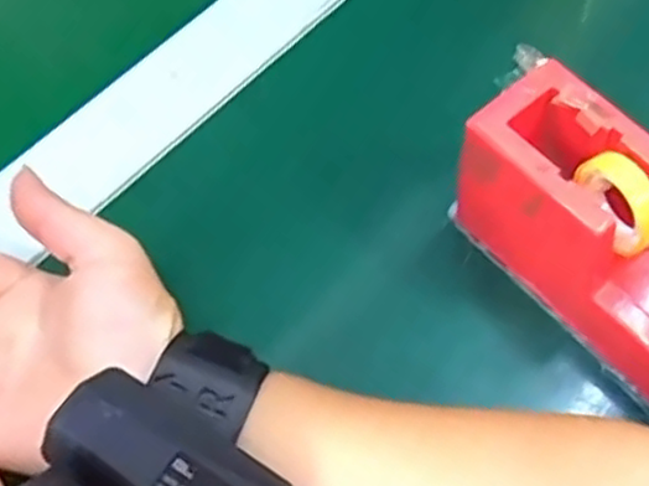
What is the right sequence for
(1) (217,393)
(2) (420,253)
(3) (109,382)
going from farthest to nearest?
(2) (420,253) → (1) (217,393) → (3) (109,382)

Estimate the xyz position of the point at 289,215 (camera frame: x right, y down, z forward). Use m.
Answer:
(-0.017, -0.015, 0.453)

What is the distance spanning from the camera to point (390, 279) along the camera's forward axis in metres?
0.45

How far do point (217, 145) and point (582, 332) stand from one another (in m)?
0.22

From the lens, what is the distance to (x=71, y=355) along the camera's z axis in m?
0.30

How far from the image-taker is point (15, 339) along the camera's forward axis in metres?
0.33

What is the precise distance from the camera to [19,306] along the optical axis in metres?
0.34

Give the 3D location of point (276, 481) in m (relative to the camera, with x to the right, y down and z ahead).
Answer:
(-0.014, 0.073, 0.260)

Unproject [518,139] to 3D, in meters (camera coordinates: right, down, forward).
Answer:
(0.072, -0.038, 0.300)

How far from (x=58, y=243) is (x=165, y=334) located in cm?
5.7

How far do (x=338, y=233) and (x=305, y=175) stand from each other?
36 millimetres

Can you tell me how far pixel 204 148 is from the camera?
45.3 cm

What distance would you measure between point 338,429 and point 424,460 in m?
0.03

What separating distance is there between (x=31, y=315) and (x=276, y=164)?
15.7 cm

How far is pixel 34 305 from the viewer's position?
13.29 inches

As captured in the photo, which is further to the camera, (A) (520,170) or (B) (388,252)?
(B) (388,252)

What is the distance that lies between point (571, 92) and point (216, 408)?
174 mm

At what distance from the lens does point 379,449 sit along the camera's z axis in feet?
0.90

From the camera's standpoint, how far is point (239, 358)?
0.998ft

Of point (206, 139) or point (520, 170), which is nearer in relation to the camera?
point (520, 170)

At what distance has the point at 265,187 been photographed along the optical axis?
45.1 cm

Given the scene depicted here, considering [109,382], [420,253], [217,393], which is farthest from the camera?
[420,253]

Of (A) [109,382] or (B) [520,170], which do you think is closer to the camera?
(A) [109,382]
